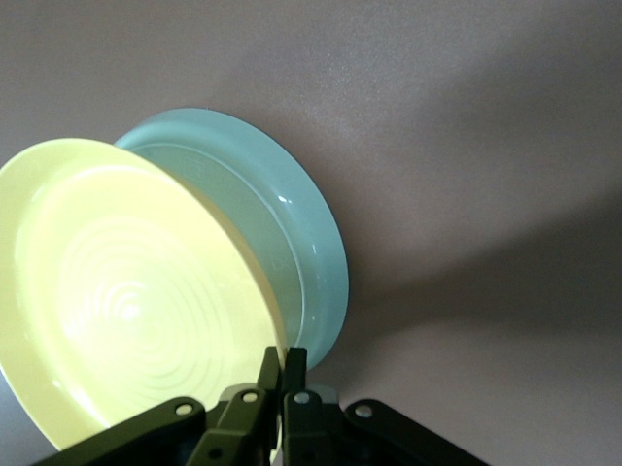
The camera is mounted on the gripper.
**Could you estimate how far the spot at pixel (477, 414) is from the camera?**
19.5 centimeters

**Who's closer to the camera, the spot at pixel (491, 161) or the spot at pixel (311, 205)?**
the spot at pixel (491, 161)

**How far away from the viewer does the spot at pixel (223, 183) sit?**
19.0 centimeters

